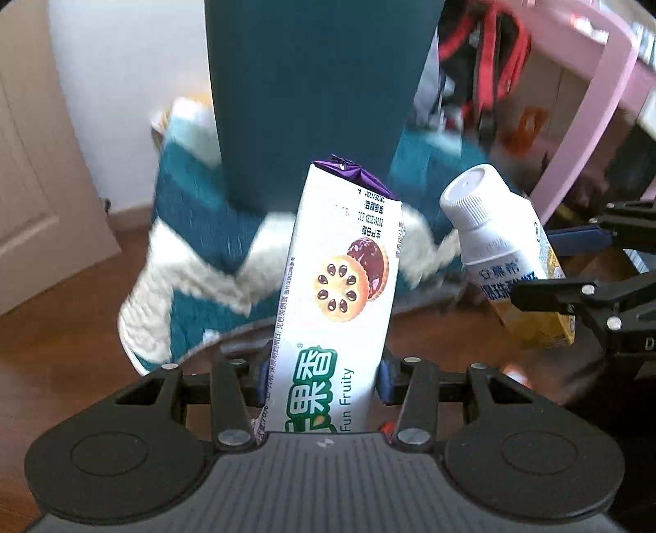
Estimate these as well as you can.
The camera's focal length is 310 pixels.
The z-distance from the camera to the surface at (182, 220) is 12.8 in.
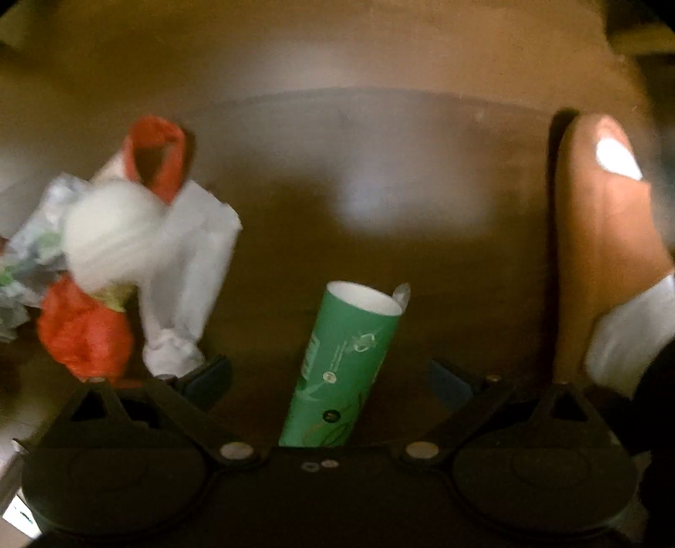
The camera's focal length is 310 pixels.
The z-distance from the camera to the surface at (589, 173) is 6.3 in.
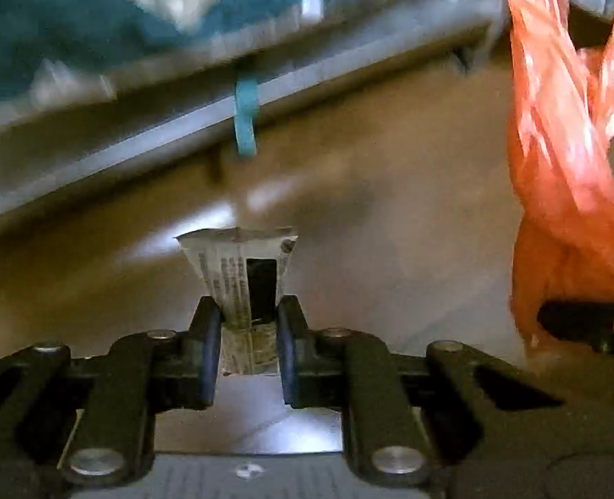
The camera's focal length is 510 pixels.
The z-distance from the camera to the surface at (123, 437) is 2.6 in.
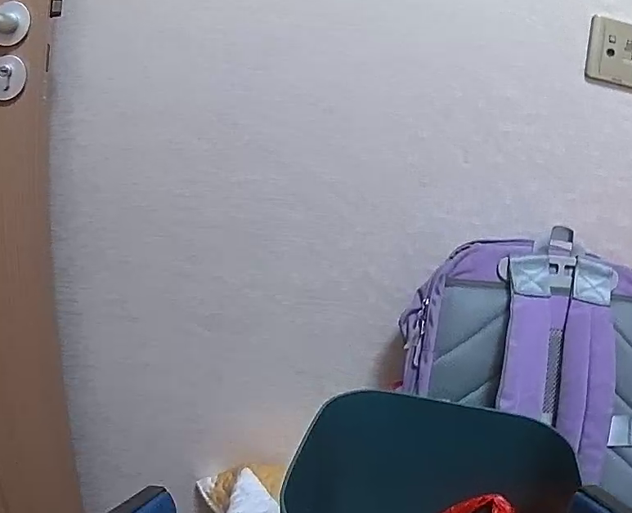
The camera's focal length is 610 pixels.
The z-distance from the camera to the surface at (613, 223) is 28.7 in.
